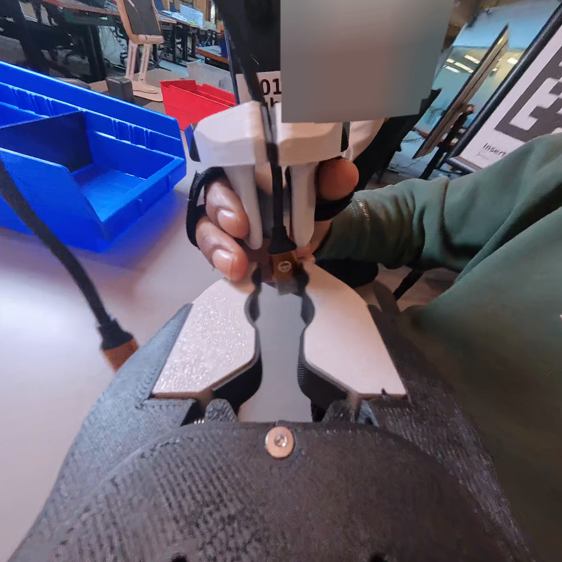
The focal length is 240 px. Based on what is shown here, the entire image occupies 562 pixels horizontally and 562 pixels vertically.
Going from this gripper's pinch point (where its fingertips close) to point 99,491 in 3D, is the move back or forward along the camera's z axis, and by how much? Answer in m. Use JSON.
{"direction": "back", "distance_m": 0.102}

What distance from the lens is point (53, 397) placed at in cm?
16.9

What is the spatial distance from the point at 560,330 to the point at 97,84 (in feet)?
4.143

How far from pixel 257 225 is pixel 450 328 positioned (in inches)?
9.89

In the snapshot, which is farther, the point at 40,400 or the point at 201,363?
the point at 40,400

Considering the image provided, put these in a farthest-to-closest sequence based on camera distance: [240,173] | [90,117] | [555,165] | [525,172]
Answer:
[90,117] → [525,172] → [555,165] → [240,173]

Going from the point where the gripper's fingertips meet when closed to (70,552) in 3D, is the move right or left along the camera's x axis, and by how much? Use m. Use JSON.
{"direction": "left", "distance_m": 0.032}

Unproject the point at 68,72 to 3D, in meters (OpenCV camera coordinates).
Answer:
(-2.512, -2.464, 2.782)

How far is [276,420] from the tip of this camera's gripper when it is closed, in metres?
0.136

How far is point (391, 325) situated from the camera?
0.086 metres

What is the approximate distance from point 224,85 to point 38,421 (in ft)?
4.363

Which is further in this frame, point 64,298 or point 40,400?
point 64,298

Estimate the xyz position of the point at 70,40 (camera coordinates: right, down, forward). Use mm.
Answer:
(-2239, -2553, 2507)

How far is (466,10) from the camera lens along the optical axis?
15.916 feet

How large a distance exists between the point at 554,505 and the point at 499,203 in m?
0.267

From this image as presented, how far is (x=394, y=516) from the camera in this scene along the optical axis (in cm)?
4.1

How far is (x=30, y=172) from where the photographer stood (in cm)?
19.5

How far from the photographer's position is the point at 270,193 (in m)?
0.110

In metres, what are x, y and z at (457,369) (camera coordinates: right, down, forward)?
(0.170, 0.085, 0.227)

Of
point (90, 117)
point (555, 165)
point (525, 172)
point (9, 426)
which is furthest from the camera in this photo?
point (90, 117)

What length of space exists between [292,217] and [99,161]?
1.442 feet

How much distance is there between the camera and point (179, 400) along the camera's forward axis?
0.203ft

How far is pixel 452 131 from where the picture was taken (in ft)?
2.476

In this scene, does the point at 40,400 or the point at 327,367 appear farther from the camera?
the point at 40,400

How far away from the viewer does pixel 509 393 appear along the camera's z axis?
0.185 metres

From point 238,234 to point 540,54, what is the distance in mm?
731

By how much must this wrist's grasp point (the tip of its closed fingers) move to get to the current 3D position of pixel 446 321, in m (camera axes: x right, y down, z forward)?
(0.183, 0.054, 0.116)
